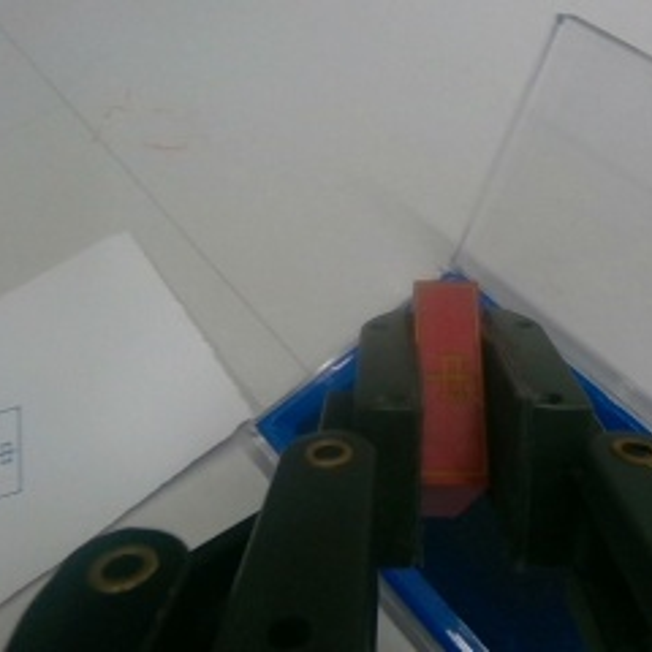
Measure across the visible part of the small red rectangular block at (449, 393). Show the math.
Real span: about 3.9 cm
Edges: (445, 283), (455, 514)
Apparent span = sqrt((455 - 445)^2 + (514 - 283)^2) = 231 px
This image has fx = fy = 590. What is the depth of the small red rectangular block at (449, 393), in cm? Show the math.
Depth = focal length * real span / apparent span = 590 * 3.9 / 231 = 10.0 cm
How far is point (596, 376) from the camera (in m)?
0.196
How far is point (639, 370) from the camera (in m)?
0.196
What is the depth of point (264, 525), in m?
0.059
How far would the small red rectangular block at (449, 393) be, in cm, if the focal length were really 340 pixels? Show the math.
Depth = focal length * real span / apparent span = 340 * 3.9 / 231 = 5.7 cm
